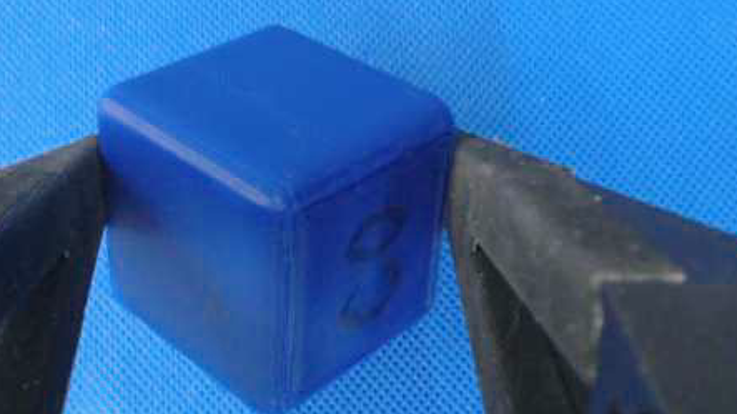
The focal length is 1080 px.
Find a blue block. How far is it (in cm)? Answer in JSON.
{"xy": [275, 231], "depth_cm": 12.7}
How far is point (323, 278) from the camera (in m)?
0.135
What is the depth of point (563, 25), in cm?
21.2
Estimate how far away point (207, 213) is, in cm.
13.5
